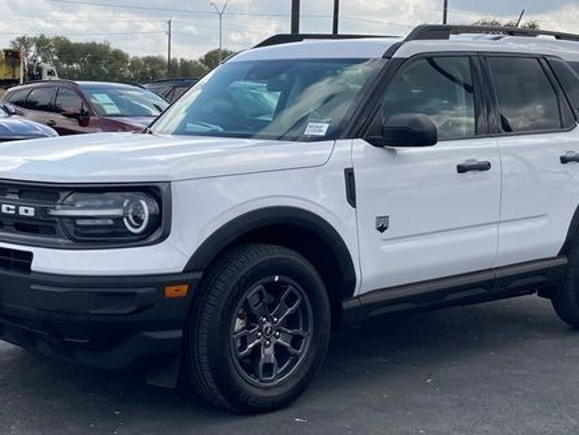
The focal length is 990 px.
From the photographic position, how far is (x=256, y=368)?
4.82 m

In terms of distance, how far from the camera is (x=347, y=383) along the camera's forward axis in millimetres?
5395

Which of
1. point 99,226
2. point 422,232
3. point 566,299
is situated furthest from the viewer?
point 566,299

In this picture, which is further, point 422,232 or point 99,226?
point 422,232

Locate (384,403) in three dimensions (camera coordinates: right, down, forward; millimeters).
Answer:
(488, 952, 5057)

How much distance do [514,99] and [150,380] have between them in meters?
2.92

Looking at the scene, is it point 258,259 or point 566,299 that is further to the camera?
point 566,299

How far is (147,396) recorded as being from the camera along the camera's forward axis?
509cm

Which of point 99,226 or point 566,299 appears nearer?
point 99,226

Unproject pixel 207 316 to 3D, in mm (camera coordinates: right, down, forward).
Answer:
(-375, 454, 4525)

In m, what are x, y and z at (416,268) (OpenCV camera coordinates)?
(0.69, 0.28, 5.36)

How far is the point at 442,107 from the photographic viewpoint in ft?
18.5

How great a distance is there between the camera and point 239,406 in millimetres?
4722

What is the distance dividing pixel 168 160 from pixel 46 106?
38.4 feet

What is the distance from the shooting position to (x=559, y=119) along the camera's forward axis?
6.31 m

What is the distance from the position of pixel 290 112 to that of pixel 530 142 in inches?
62.2

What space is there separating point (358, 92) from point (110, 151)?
1.39 meters

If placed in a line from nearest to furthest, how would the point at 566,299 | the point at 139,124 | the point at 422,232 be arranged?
the point at 422,232
the point at 566,299
the point at 139,124

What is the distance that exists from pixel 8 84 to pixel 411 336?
3613 centimetres

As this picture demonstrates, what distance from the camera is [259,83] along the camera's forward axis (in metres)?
5.85

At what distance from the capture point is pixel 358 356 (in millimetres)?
5936

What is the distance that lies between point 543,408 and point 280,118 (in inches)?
81.4

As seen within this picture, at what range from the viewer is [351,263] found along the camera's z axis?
199 inches
